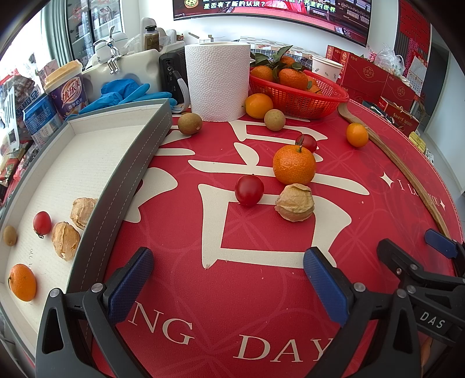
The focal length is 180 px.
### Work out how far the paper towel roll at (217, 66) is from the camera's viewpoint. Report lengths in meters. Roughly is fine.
Maybe 0.15 m.

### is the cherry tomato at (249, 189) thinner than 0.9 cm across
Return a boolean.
false

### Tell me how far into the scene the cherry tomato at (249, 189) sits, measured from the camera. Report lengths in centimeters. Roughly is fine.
12 cm, roughly.

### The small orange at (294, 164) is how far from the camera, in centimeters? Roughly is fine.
Estimated at 13 cm.

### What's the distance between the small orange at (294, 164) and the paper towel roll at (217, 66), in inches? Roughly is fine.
It's about 5 in.

